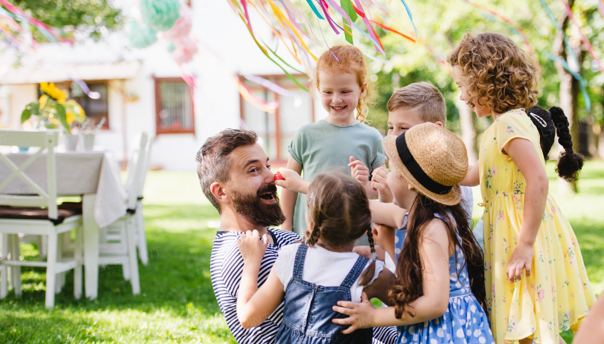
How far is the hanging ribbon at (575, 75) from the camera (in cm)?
248.8
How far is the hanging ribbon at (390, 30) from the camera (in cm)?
177.7
